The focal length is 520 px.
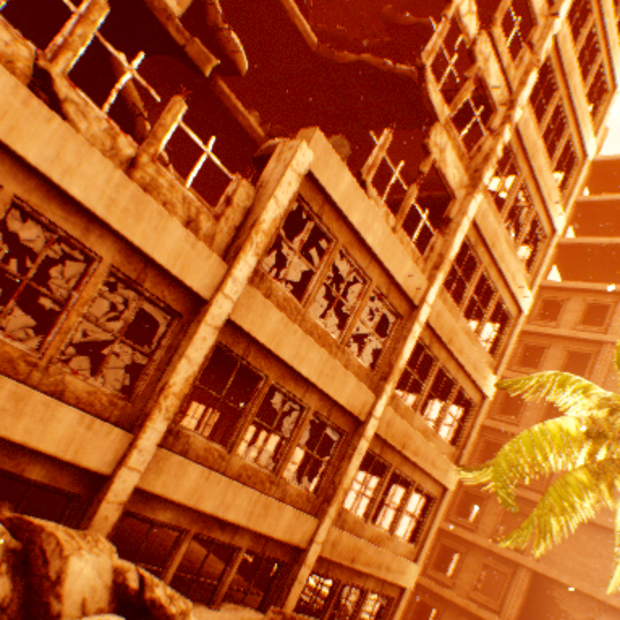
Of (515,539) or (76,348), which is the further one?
(76,348)

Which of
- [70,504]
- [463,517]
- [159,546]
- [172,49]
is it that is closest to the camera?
[70,504]

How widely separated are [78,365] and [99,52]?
27.2 feet

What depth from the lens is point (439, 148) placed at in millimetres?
12399

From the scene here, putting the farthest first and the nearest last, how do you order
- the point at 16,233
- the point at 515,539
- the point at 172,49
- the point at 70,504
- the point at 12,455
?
the point at 16,233, the point at 515,539, the point at 172,49, the point at 70,504, the point at 12,455

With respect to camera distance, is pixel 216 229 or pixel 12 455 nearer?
pixel 12 455

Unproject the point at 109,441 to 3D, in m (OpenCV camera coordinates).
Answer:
(-2.88, 1.90, 7.13)

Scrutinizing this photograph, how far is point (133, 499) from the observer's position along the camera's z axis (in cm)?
760

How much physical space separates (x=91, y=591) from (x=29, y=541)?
0.89 m

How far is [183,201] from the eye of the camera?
25.7 feet

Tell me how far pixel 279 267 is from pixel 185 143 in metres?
6.19

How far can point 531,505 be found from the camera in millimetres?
25427

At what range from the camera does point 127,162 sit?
7.20m

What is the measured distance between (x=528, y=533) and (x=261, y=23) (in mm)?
15244

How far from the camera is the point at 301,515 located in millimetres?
10187

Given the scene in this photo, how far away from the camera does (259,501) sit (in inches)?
367

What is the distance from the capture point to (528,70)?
14616mm

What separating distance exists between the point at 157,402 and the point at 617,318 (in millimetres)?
27815

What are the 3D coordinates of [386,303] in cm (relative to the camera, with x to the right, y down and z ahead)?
(167, -6, 1172)

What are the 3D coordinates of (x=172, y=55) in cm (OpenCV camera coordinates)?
(-204, -364, 810)

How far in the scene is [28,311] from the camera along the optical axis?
12.9 metres

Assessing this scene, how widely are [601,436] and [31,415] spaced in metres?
11.7

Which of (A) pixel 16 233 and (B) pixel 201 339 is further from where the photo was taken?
(A) pixel 16 233
